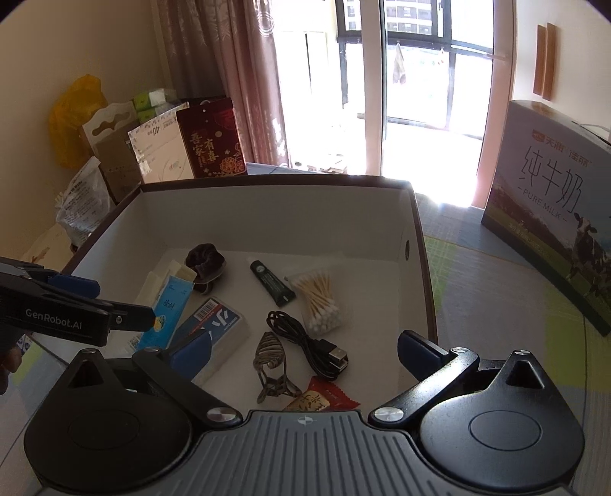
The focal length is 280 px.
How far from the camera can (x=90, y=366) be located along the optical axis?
0.227 ft

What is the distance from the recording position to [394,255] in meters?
0.336

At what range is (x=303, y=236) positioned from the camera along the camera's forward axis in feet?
1.126

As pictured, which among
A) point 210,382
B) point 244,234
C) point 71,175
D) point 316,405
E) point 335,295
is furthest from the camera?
point 71,175

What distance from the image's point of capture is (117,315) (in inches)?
6.11

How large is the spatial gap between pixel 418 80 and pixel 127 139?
8.267ft

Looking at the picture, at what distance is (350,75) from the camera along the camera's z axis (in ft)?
7.873

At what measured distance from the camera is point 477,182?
1.297m

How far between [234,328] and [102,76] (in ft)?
5.974

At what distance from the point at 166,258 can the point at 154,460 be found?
402mm

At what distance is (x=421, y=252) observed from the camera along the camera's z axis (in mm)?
200

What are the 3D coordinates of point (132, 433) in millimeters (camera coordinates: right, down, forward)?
(-37, 36, 45)

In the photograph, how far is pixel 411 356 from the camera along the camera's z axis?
0.366 feet

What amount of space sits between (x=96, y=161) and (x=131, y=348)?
954 mm

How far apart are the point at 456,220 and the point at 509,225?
0.293 ft

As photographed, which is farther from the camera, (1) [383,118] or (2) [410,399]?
(1) [383,118]

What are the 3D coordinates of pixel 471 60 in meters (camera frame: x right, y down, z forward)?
(1.522, -1.872, 1.773)

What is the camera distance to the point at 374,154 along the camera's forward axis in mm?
1507

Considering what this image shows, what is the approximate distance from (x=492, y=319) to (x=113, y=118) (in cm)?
162.1

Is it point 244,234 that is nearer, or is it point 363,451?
point 363,451

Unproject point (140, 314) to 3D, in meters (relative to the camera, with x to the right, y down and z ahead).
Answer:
(-0.119, 0.037, 0.179)

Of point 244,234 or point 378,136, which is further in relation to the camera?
point 378,136

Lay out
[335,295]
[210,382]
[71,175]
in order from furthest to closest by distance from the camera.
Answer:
1. [71,175]
2. [335,295]
3. [210,382]
